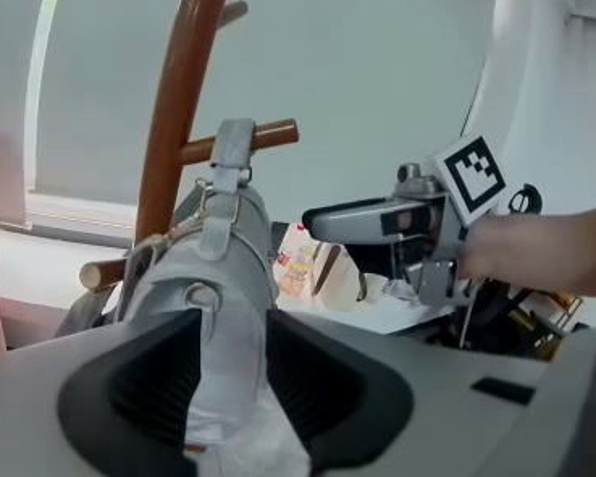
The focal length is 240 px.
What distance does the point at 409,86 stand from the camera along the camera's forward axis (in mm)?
859

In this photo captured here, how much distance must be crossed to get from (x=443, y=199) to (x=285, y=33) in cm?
62.9

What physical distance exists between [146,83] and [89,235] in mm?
528

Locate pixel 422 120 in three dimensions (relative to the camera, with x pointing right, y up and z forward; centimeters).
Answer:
(57.3, 48.9, 99.5)

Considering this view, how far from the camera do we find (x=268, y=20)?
1.629 feet

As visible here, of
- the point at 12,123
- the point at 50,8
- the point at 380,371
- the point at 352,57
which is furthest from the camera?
the point at 352,57

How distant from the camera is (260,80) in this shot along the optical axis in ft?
1.915

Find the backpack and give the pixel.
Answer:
[210, 269]

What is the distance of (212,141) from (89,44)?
1.843ft

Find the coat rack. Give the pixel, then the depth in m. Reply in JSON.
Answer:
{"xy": [210, 10], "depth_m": 0.112}

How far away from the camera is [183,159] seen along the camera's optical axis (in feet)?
0.521

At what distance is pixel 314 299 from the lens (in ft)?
3.703

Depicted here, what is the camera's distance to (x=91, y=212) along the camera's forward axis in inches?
21.00

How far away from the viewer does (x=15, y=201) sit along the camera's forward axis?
388 mm

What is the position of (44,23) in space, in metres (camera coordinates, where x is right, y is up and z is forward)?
(-0.545, 0.478, 0.216)

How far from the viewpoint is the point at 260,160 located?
72.0 cm

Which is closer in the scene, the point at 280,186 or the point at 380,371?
the point at 380,371

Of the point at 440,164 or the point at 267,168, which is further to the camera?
the point at 267,168

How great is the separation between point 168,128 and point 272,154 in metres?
0.612
